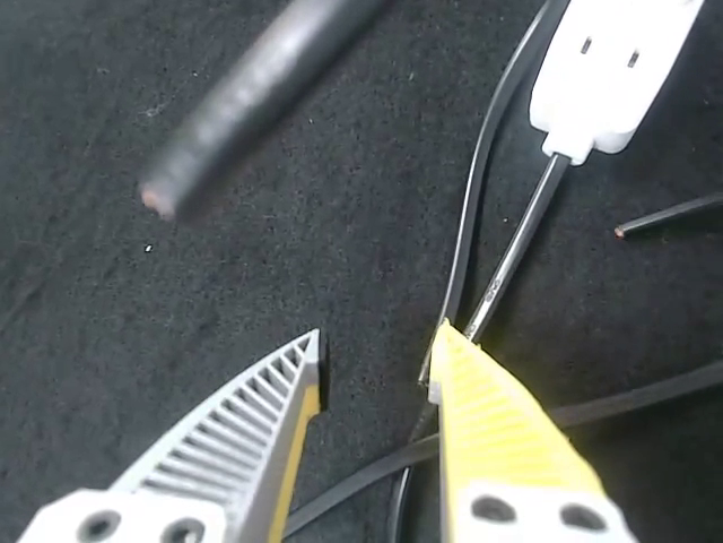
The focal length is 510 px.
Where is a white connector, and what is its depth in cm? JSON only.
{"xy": [613, 50], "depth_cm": 12.8}
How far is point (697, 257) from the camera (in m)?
0.13
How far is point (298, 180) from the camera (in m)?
0.16
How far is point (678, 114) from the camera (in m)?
0.14
